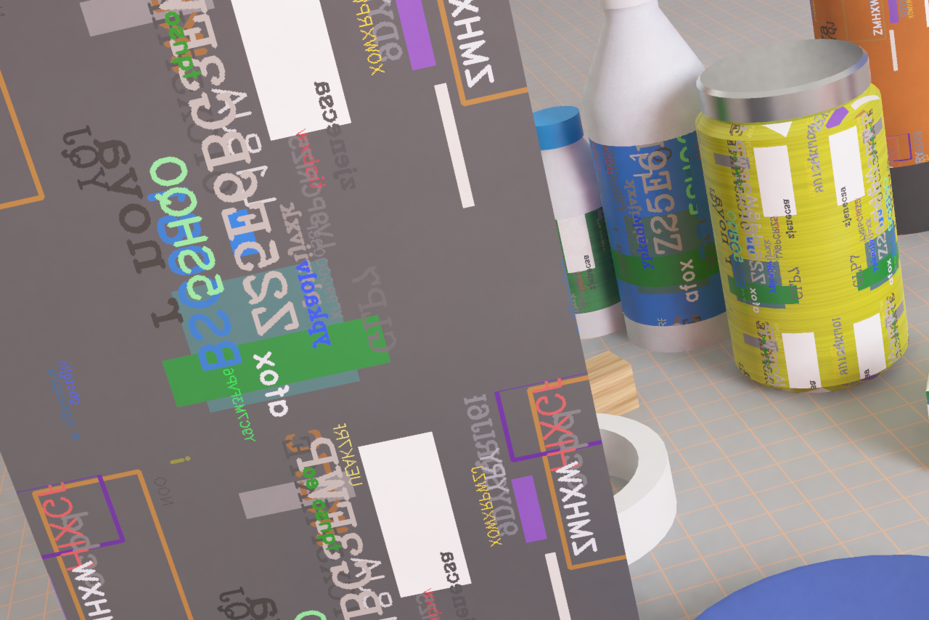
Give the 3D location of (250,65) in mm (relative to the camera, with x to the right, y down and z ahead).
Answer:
(-62, -71, 445)

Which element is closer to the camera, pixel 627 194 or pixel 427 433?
pixel 427 433

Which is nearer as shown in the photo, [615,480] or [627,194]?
[615,480]

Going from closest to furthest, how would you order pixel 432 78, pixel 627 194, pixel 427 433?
1. pixel 432 78
2. pixel 427 433
3. pixel 627 194

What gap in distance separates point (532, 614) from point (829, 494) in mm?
165

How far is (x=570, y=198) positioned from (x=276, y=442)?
0.321 m

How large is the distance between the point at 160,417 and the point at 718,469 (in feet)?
0.892

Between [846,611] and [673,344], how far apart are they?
252 mm

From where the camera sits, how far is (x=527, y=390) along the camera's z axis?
48.9cm

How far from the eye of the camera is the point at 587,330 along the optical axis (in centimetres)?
80.7

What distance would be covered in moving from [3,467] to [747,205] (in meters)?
0.424

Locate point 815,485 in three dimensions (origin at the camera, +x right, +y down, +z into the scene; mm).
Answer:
(146, 73, 633)

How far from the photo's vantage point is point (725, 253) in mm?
696

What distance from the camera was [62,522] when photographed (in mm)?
504

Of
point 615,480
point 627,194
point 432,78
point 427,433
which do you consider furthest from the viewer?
point 627,194

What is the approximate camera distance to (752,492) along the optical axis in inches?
25.16

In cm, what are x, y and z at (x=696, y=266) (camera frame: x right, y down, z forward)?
(11.4, -2.2, 75.2)

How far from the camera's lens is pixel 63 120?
1.478 ft

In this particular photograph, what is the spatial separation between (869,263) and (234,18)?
34.7 cm

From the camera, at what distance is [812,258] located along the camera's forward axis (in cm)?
66.8

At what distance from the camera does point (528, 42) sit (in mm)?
1415

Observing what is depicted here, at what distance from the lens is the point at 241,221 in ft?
1.523
